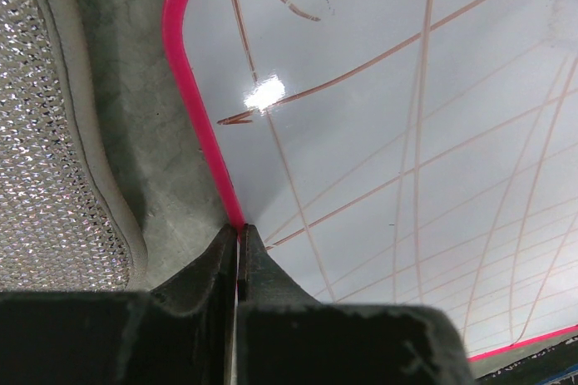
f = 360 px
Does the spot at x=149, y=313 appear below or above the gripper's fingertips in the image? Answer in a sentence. In the image, the spot at x=149, y=313 is below the gripper's fingertips.
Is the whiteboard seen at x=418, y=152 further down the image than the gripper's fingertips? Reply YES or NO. NO.
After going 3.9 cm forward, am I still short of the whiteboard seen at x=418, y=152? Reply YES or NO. NO
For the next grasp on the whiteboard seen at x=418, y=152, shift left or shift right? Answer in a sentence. To grasp the whiteboard seen at x=418, y=152, the jaws have to slide right.
